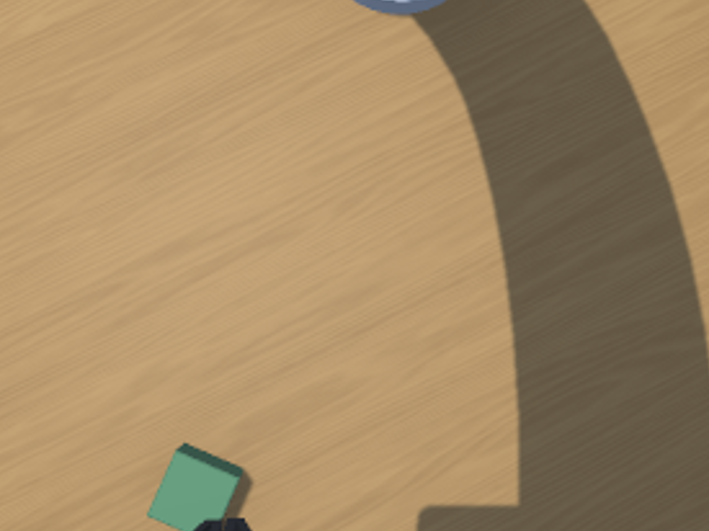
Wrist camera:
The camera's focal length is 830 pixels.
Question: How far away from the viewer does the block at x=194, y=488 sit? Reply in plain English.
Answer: Roughly 387 millimetres from the viewpoint.

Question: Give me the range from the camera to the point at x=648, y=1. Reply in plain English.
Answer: Maybe 461 millimetres.

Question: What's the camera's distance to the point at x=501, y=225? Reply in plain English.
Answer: Depth: 443 millimetres.

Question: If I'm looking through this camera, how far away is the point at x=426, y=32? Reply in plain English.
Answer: The point at x=426, y=32 sits about 451 millimetres away.

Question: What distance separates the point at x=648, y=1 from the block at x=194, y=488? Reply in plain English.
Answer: The distance is about 350 millimetres.

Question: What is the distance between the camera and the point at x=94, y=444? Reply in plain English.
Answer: Close to 418 millimetres.

